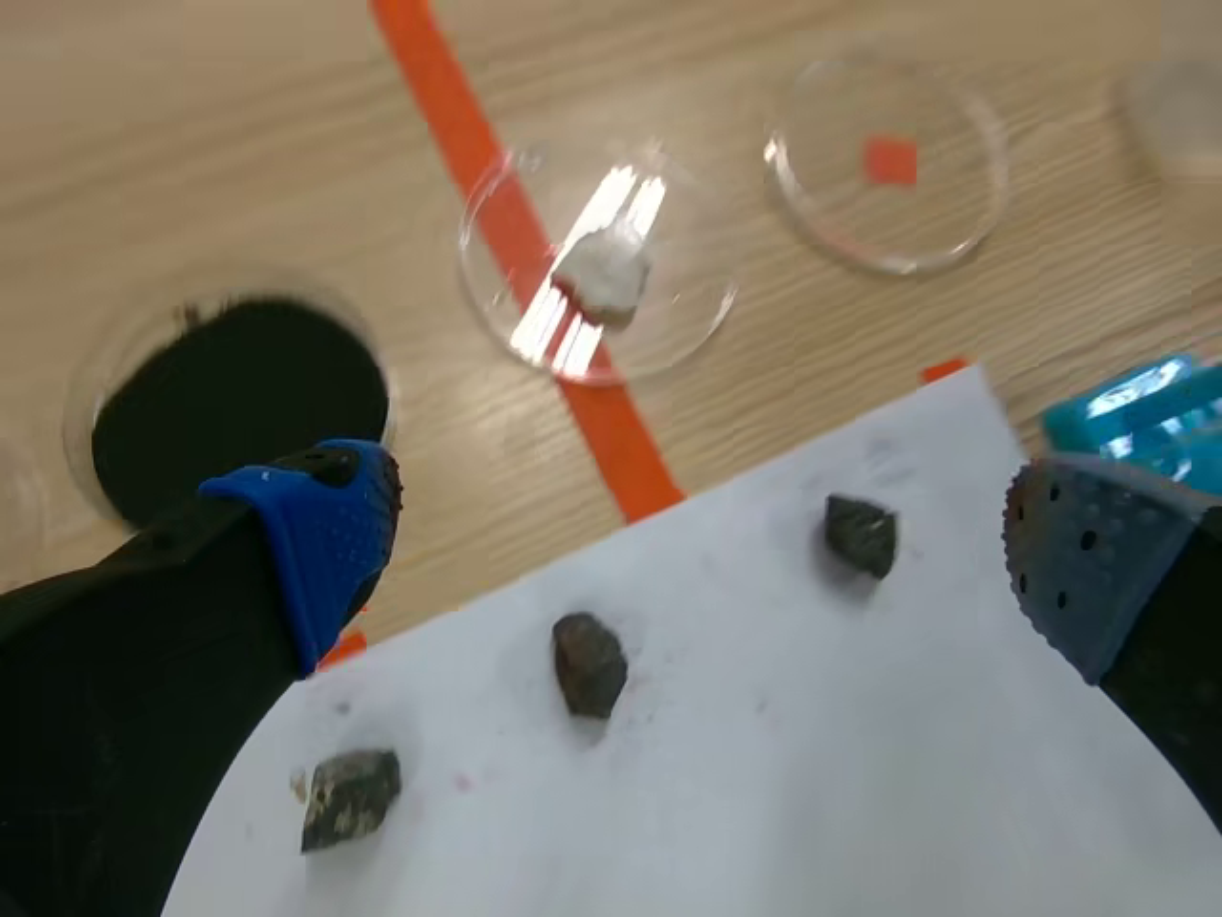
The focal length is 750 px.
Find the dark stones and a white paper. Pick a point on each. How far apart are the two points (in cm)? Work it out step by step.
Dark stones: pixel (589, 661), depth ≈ 19.7 cm
White paper: pixel (764, 767), depth ≈ 21.5 cm
Gap across the image ≈ 6.1 cm
Depth gap = 21.5 − 19.7 = 1.8 cm
Total distance = √(gap across the image² + depth gap²) = √(6.1² + 1.8²) = 6.4 cm
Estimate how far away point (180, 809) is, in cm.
7.3
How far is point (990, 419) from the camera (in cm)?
25.5
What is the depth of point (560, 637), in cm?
20.4
